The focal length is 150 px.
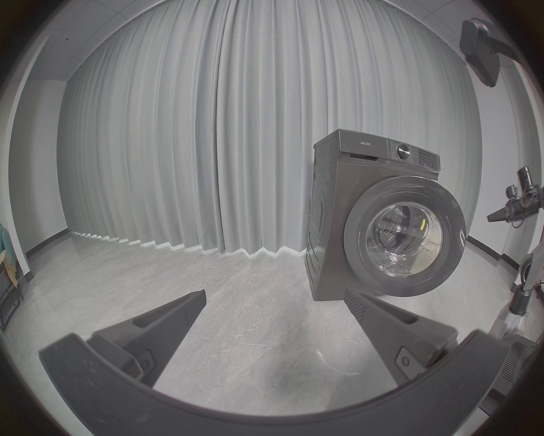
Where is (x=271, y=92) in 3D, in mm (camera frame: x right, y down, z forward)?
(1, -837, 809)

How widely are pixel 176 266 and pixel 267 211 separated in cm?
83.6

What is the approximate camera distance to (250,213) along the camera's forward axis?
110.2 cm

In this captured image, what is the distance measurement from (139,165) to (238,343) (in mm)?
1495

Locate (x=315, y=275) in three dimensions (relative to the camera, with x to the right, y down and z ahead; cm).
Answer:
(23.8, 31.2, 74.3)

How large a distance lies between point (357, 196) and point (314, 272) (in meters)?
0.477

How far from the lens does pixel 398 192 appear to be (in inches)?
19.69

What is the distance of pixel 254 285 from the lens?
2.854 feet

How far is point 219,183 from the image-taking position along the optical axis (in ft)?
3.317

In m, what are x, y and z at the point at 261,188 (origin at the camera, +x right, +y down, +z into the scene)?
(-0.070, -0.210, 1.068)

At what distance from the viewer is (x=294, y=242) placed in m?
1.194

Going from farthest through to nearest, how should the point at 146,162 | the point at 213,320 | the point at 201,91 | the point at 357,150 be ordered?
1. the point at 146,162
2. the point at 201,91
3. the point at 213,320
4. the point at 357,150

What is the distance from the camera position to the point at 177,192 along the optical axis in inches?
40.68

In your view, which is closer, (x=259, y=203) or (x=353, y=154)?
(x=353, y=154)

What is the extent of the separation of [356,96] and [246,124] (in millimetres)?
820

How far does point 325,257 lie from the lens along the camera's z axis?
0.626m

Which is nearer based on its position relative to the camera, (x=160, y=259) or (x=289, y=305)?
(x=289, y=305)

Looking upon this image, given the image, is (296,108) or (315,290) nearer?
(315,290)

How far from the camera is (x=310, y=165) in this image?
0.963m

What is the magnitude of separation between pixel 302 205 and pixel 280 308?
2.306 feet

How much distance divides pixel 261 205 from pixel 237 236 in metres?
0.333

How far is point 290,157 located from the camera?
992mm

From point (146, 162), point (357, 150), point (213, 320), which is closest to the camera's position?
point (357, 150)
